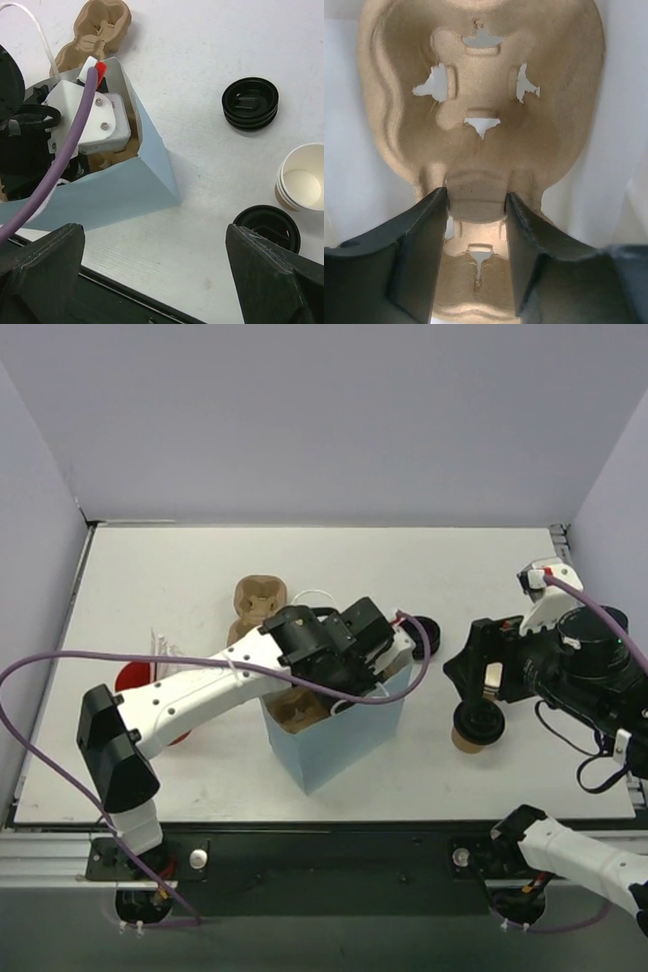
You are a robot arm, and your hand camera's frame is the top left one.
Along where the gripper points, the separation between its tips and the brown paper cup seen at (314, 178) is 20.0 centimetres.
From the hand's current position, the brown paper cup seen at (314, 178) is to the right.
